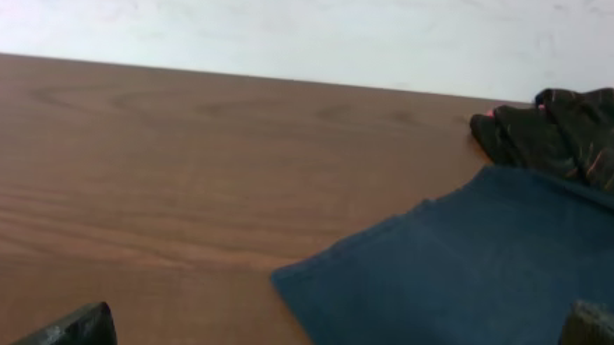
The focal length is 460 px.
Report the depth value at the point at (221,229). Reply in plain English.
By my estimate, the point at (221,229) is 36.1 centimeters from the camera.
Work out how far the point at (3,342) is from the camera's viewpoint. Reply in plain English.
The z-distance from the camera to the point at (3,342) is 27.1 centimeters.
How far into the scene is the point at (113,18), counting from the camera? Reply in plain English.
Looking through the camera, the point at (113,18) is about 57.6 centimeters away.
